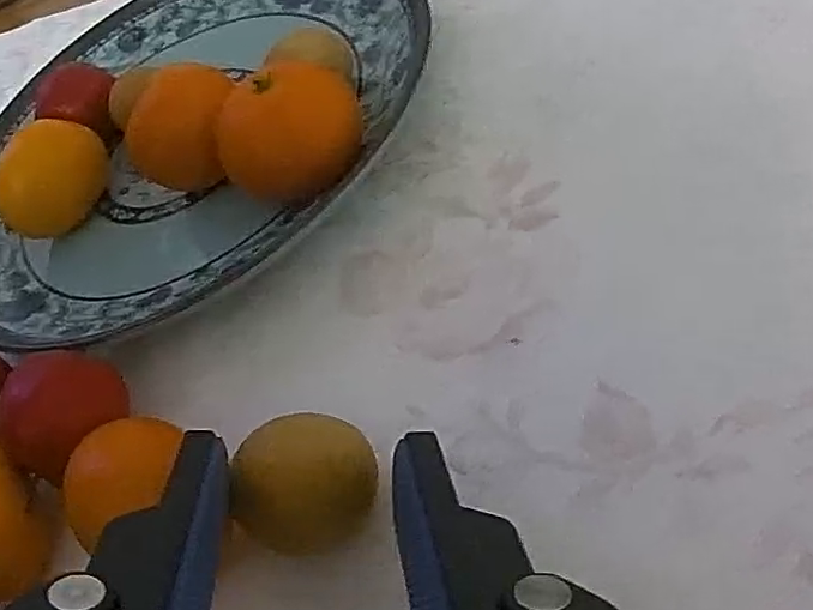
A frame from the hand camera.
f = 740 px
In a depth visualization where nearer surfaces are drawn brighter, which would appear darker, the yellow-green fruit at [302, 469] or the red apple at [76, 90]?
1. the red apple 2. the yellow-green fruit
1.

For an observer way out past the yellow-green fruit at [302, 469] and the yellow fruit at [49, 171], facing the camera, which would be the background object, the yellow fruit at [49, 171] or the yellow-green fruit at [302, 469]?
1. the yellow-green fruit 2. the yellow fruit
1.

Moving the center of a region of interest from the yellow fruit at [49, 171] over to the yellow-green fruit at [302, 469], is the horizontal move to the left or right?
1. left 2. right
2.

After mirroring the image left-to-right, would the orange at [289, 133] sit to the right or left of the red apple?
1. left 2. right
1.

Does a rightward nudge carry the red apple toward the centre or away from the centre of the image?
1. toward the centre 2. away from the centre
1.

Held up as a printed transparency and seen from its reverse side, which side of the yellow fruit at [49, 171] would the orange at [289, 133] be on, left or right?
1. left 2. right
1.

